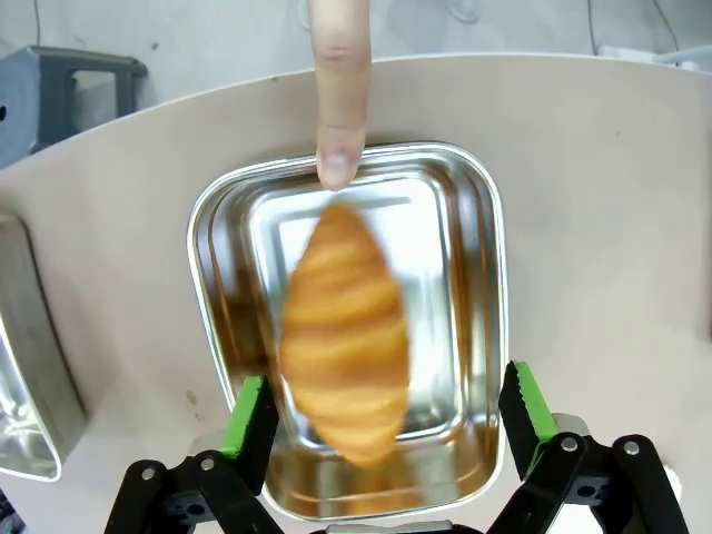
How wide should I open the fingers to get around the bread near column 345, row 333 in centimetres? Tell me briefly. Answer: I'd say 5.8 cm.
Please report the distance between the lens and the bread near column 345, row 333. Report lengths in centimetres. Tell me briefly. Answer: Around 17.7 cm.
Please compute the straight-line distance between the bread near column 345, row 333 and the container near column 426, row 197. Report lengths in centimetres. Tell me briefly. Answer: The distance is about 7.9 cm.
